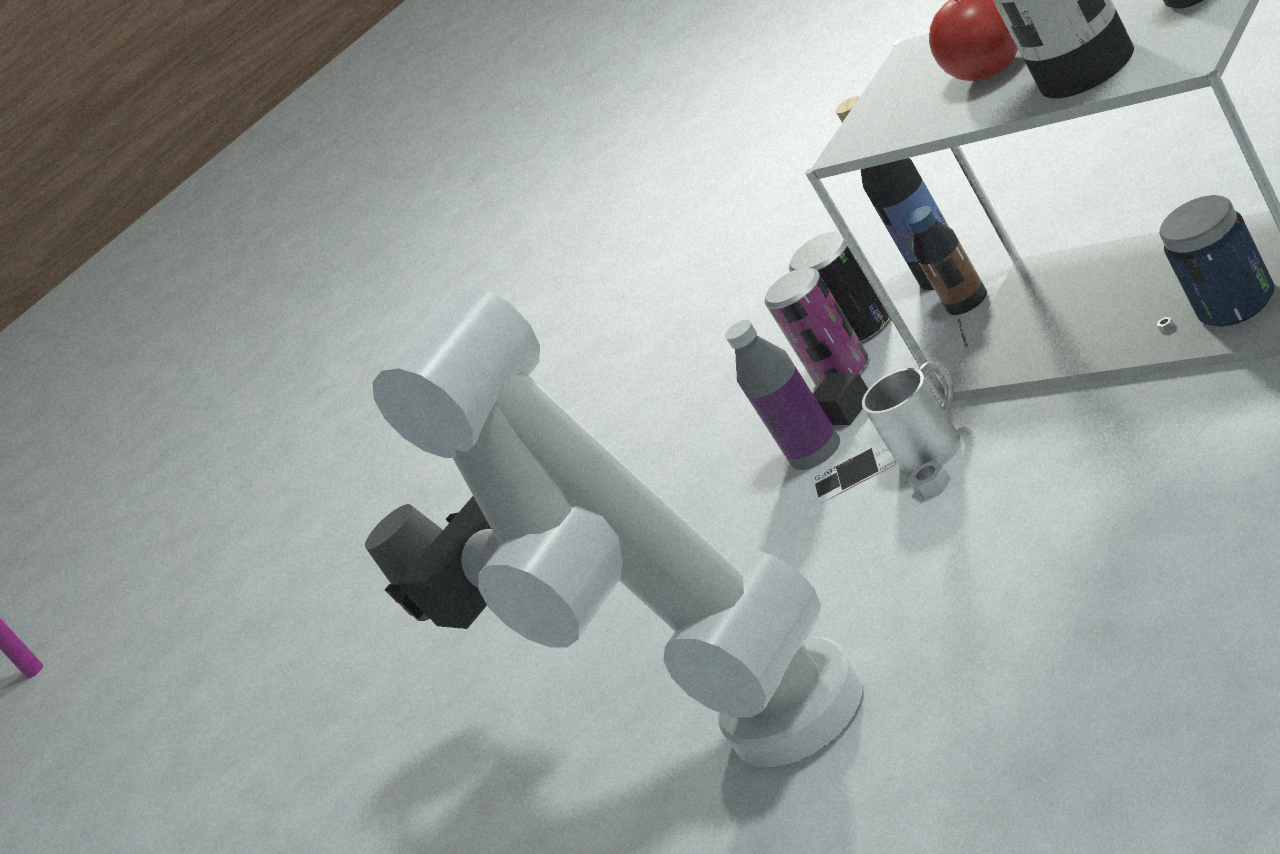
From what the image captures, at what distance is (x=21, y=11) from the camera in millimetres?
4183

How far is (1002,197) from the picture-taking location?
234.4cm

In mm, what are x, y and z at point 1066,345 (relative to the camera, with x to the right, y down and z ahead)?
(418, -80, 2005)

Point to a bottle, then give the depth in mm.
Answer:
(945, 262), 2152 mm

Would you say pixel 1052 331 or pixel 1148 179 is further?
pixel 1148 179

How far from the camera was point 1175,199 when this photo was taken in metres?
2.13

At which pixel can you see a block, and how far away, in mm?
[841,397], 2118 mm

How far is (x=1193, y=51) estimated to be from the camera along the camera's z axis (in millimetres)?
1707

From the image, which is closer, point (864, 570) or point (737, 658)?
point (737, 658)

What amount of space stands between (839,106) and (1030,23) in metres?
0.47

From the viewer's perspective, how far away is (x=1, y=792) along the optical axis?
8.284 ft

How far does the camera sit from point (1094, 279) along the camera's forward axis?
207.4 cm

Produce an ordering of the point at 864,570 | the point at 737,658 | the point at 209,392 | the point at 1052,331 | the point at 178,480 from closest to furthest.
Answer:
the point at 737,658 < the point at 864,570 < the point at 1052,331 < the point at 178,480 < the point at 209,392

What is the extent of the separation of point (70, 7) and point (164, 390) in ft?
4.04

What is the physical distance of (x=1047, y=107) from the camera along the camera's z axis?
5.811 feet

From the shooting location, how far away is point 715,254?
2643 mm

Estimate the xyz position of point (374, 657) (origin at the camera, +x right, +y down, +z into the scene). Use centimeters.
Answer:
(-29.6, 25.7, 228.5)

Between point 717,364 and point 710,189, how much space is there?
0.49m

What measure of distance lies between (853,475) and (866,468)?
0.01 metres
